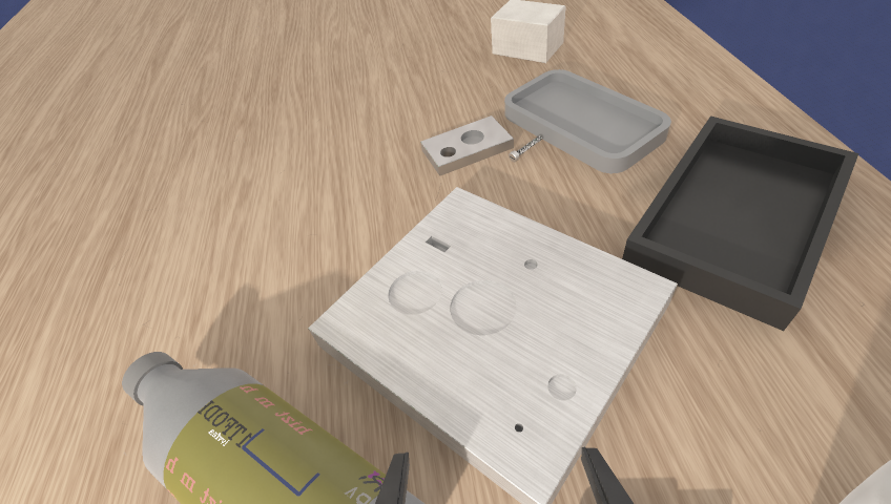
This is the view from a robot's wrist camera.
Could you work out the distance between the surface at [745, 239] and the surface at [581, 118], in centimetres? roughly 18.8 centimeters
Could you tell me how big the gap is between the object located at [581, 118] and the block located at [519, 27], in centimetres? roughly 4.4 centimeters
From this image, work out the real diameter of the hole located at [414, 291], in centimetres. roughly 3.7 centimeters
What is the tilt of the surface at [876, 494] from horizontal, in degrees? roughly 87°
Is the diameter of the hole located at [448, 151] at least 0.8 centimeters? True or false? true
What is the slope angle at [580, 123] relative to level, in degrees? roughly 0°
